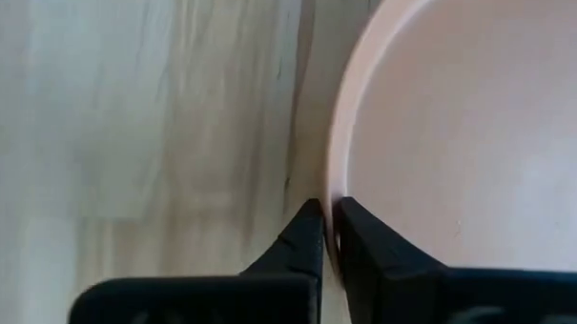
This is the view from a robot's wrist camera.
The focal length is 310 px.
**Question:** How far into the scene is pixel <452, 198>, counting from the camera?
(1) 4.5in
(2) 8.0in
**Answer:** (1) 4.5in

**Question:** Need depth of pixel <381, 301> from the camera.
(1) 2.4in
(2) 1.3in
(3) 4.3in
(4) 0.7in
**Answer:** (1) 2.4in

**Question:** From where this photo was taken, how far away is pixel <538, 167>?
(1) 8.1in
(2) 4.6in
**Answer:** (2) 4.6in

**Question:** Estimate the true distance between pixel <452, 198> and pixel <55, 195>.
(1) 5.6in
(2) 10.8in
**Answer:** (1) 5.6in

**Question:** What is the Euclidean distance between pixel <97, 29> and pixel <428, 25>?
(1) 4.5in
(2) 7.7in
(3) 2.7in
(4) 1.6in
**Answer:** (1) 4.5in

